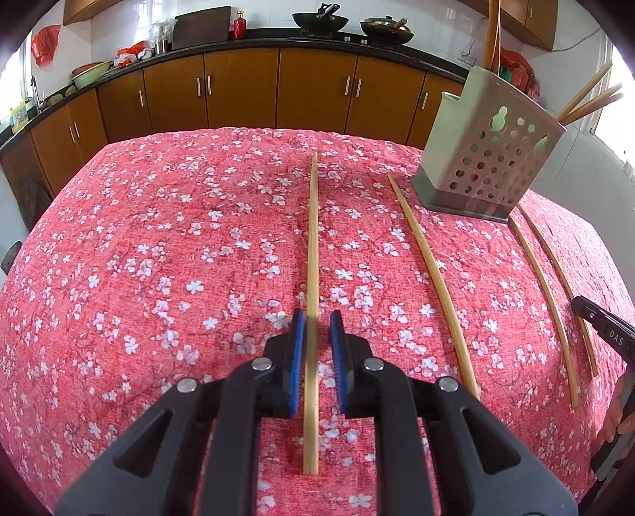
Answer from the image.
- Depth check: is the point at 136,174 in front of the point at 149,243 from the camera's point of view? Yes or no?
- no
- Depth check: is the point at 480,364 in front of the point at 226,139 from the camera's point of view? Yes or no?
- yes
- I'd like the distance from the camera to the point at 281,279. (Unit: cm)
- approximately 14.6 centimetres
- Checking: how far is the point at 279,309 from my camera right now? (Unit: cm)
- approximately 13.3 centimetres
- distance the point at 281,279 and the point at 279,309
(Unit: cm)
- approximately 2.0 centimetres
